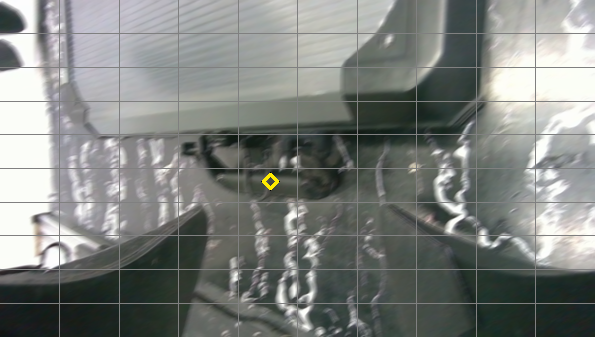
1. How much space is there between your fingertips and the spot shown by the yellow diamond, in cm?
11.1 cm
